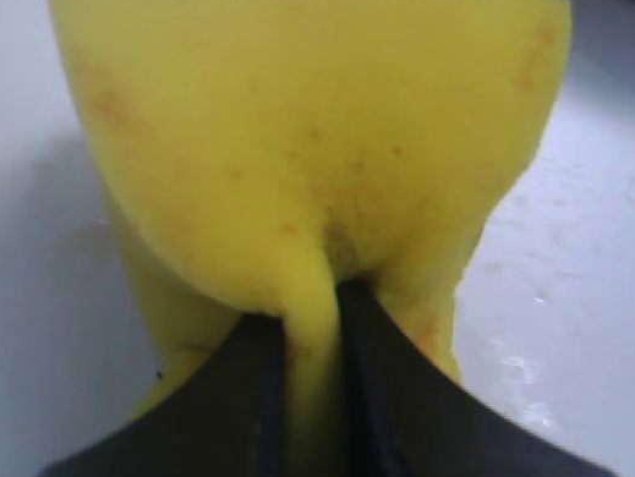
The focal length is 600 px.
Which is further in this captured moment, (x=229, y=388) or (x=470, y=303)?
(x=470, y=303)

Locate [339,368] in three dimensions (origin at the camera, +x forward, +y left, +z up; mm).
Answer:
(101, -4, -21)

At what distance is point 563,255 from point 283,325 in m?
0.12

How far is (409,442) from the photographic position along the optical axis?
6.5 centimetres

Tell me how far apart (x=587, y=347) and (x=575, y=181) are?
0.168ft

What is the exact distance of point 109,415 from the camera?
154mm

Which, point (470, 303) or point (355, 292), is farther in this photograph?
point (470, 303)

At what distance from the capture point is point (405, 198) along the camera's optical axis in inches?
4.56

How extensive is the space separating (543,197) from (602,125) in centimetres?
3.6

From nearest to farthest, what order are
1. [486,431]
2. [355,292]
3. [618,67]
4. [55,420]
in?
1. [486,431]
2. [355,292]
3. [55,420]
4. [618,67]

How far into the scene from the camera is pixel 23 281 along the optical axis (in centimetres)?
15.9

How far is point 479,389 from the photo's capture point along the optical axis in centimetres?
17.0

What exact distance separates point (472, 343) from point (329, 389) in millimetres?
86

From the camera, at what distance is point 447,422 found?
2.77 inches

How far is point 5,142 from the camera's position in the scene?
0.17 m

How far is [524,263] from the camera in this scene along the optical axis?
0.18 metres

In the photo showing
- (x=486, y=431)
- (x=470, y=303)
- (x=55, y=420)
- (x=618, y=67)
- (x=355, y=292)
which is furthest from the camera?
(x=618, y=67)

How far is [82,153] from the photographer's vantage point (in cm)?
17.0

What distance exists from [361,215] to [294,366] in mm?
31

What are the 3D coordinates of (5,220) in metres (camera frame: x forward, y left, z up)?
(0.162, 0.084, 0.005)

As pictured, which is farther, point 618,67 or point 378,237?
point 618,67

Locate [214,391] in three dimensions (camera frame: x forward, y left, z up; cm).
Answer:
(7.8, 1.3, -1.9)
